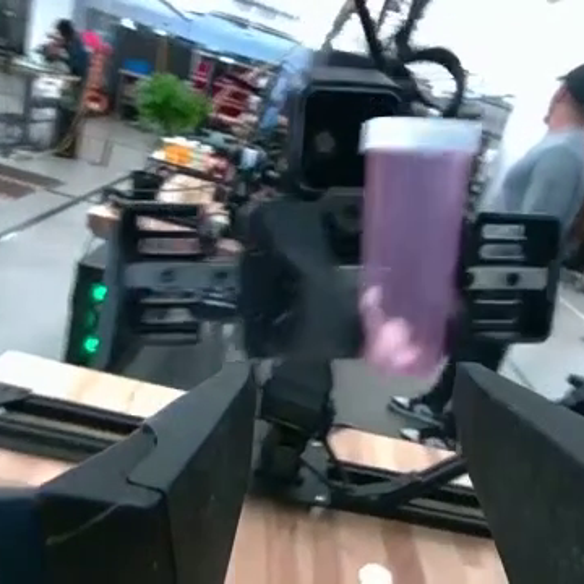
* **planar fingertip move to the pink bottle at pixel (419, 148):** right: 25 mm; up: 41 mm
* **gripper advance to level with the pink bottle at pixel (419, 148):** 90 mm
